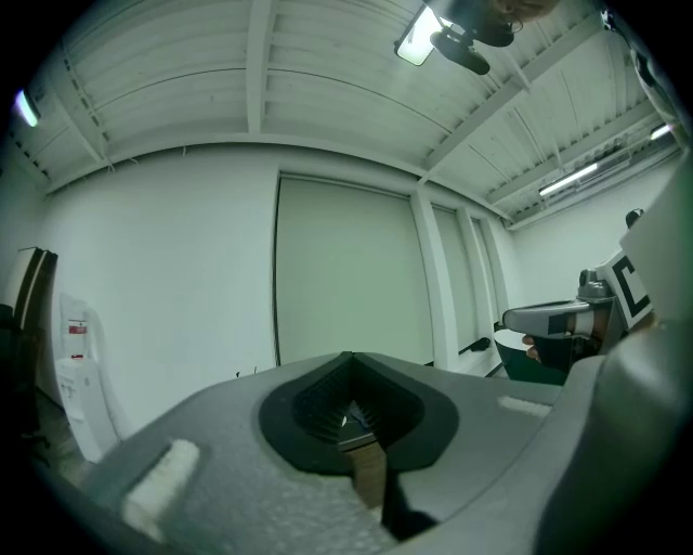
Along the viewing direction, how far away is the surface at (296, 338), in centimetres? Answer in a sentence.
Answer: It's 116.9 cm away.
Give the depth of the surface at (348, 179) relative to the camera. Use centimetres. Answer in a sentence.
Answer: The surface at (348, 179) sits about 154.0 cm away.
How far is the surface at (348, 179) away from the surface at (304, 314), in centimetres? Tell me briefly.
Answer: Estimated: 136.8 cm.
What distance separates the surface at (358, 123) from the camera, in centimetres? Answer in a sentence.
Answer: Its depth is about 116.3 cm.
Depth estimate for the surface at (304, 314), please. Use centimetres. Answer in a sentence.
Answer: The surface at (304, 314) sits about 123.1 cm away.
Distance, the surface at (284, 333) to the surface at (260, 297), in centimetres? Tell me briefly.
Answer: About 37.4 cm, straight-line.
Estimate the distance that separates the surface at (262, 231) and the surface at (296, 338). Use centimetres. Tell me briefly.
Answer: Roughly 82.8 cm.
